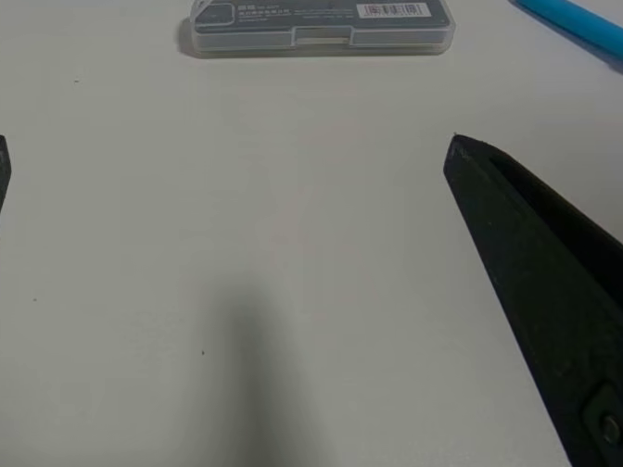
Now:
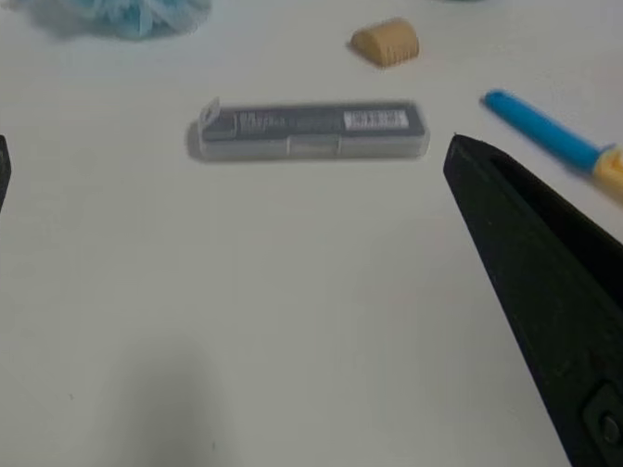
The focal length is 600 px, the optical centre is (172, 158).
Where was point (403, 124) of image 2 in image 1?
[425, 15]
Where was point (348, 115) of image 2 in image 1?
[361, 7]
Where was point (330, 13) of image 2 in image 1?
out of view
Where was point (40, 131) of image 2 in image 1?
[12, 27]
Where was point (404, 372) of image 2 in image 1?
[430, 275]
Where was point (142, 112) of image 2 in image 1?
[128, 9]
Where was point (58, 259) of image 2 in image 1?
[27, 156]
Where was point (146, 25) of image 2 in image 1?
out of view
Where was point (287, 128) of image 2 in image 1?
[293, 18]
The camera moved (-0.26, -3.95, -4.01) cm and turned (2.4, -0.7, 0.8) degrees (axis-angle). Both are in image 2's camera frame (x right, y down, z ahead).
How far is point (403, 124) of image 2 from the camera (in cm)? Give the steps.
Match in image 1: (425, 15)
Lens distortion: small
With the camera's turn undone = (425, 15) rotated by (-2.4, 0.7, -0.8) degrees = (429, 37)
Parallax in y = 37 - 124 = -87 px
Pixels from centre = 37 - 158 = -121 px
Depth = (focal length × move down - pixels from centre × move ahead) / parallax = (600 × (-3.95) - (-121) × (-4.01)) / (-87) = (-2370 - 485.21) / (-87) = -2855.21 / (-87) = 32.8 cm
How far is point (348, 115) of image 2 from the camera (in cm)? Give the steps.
Match in image 1: (361, 7)
Lens distortion: small
With the camera's turn undone = (361, 7) rotated by (-2.4, 0.7, -0.8) degrees = (365, 30)
Parallax in y = 30 - 115 = -85 px
Pixels from centre = 30 - 158 = -128 px
Depth = (focal length × move down - pixels from centre × move ahead) / parallax = (600 × (-3.95) - (-128) × (-4.01)) / (-85) = (-2370 - 513.28) / (-85) = -2883.28 / (-85) = 33.9 cm
